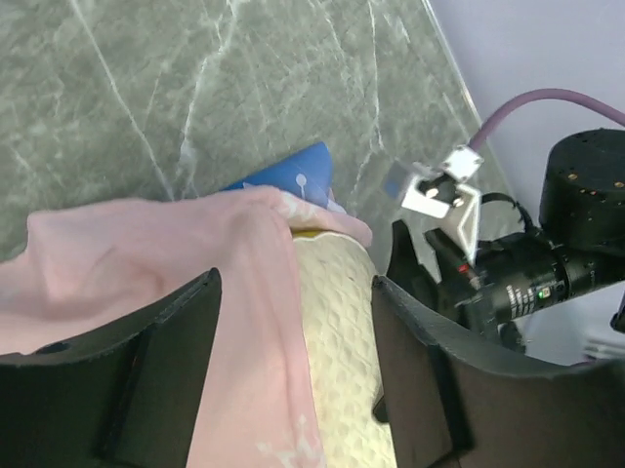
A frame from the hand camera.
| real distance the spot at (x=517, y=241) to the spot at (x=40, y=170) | 32 centimetres |
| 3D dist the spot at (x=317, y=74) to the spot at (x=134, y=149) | 19 centimetres |
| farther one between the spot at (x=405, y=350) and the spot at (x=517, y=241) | the spot at (x=517, y=241) |
